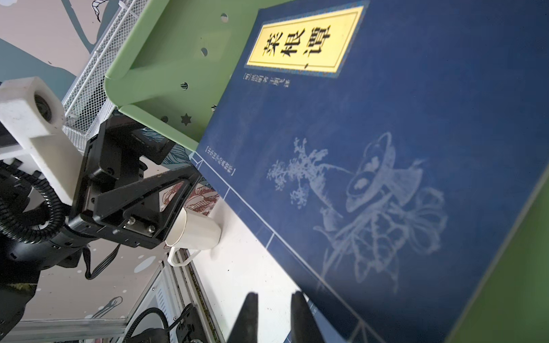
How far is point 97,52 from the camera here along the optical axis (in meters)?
0.41

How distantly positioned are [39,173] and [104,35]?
36.3 centimetres

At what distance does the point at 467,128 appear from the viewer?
0.07m

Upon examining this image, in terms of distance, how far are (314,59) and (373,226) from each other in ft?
0.29

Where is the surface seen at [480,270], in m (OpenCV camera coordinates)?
(0.054, 0.024, 0.060)

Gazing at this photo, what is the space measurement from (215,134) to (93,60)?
0.40 meters

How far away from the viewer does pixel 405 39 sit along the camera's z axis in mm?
92

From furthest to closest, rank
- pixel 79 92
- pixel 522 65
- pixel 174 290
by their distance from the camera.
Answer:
1. pixel 174 290
2. pixel 79 92
3. pixel 522 65

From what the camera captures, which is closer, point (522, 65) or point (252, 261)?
point (522, 65)

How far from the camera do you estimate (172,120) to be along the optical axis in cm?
18.6

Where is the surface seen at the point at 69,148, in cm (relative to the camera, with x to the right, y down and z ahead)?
(-17.9, -1.9, 19.9)

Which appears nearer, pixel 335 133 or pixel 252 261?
pixel 335 133

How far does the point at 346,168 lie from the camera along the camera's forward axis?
9.6cm

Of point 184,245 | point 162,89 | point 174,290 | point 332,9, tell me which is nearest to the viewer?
point 332,9

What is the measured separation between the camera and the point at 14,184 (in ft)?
0.62

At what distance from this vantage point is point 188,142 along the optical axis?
191 mm

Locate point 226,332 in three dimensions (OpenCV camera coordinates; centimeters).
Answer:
(-9.5, 30.3, 45.8)

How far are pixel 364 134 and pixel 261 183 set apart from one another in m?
0.06

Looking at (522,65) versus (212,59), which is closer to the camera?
(522,65)

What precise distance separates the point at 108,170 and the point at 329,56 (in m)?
0.21

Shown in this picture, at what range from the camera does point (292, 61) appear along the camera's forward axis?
0.14m

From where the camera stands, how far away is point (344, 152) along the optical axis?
0.324ft
